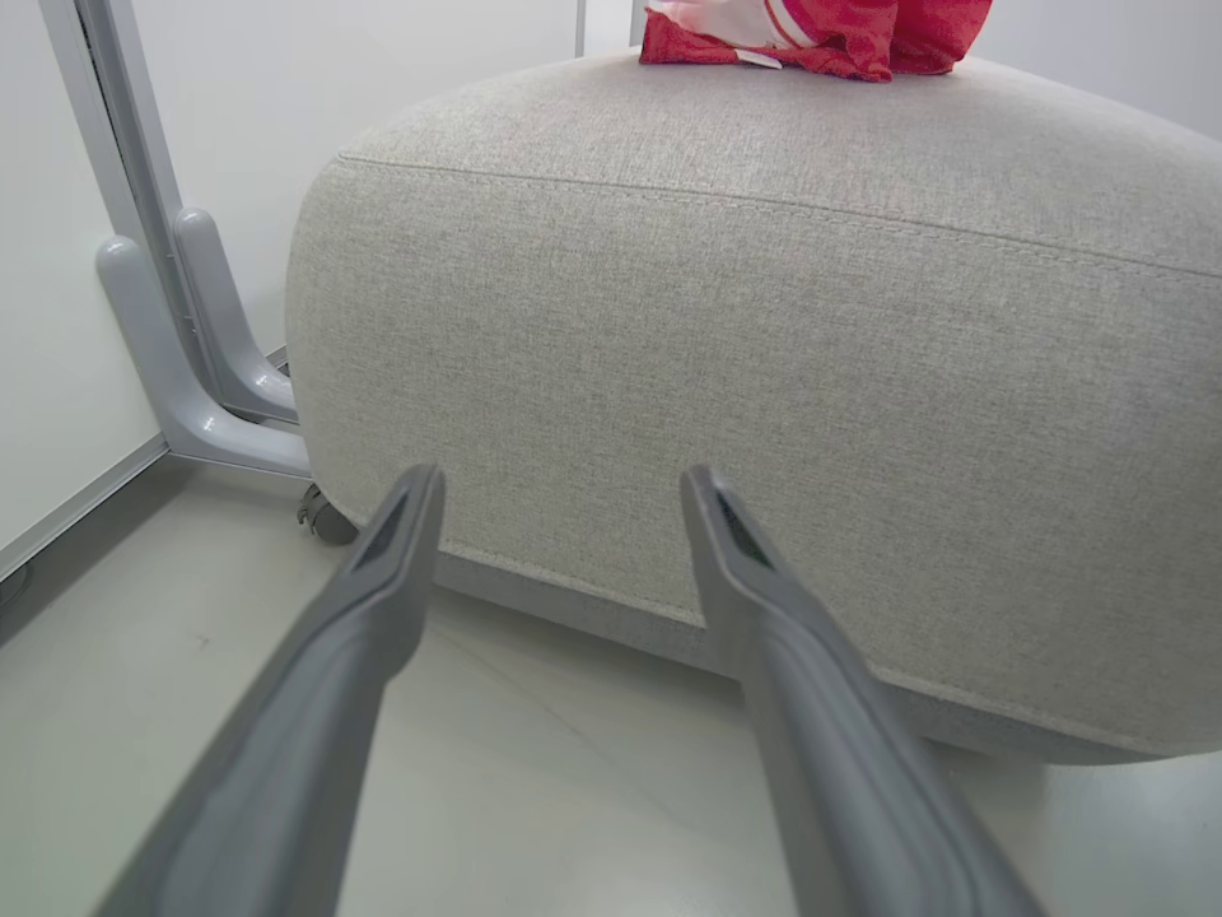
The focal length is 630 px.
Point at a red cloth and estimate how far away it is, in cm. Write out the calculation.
Position in the image: (856, 40)
Edge pixels: (644, 41), (971, 41)
Apparent size = 971 − 644 = 327 px
Physical size ≈ 17.1 cm
Distance = focal length × physical size ÷ apparent size = 630 × 17.1 ÷ 327 = 32.9 cm
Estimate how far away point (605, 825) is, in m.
0.369
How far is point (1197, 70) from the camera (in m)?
1.009
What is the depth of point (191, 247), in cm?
52.4
